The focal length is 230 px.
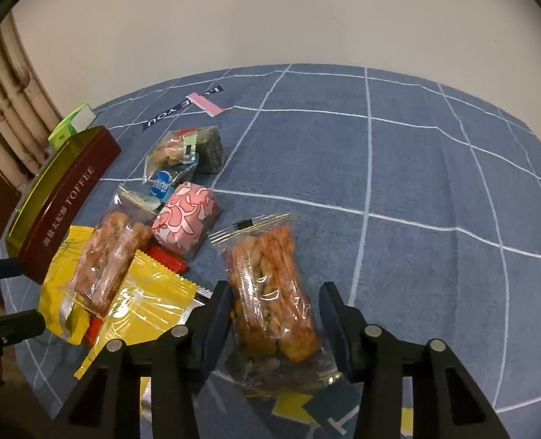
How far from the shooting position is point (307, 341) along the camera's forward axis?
0.093 metres

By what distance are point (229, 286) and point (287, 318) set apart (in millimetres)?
32

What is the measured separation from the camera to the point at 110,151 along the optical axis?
0.261 metres

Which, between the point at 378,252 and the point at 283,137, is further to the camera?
the point at 283,137

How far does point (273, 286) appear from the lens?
0.108 metres

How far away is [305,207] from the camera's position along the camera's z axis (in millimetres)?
161

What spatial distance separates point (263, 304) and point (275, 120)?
0.633 ft

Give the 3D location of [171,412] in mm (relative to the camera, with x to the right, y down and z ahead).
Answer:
(-26, 49, 38)

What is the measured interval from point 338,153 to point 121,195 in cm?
18.9

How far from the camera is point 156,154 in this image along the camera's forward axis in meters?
0.176

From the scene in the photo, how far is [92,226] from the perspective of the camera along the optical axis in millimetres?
200

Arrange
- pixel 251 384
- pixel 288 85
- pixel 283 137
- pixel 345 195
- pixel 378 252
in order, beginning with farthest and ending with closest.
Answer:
pixel 288 85 > pixel 283 137 > pixel 345 195 > pixel 378 252 > pixel 251 384

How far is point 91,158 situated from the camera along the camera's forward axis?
0.231 meters

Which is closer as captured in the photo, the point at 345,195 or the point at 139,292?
the point at 139,292

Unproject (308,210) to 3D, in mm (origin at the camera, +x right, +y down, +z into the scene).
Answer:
(26, -6, 159)

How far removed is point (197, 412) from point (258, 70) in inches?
17.41

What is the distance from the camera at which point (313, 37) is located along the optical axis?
0.282m
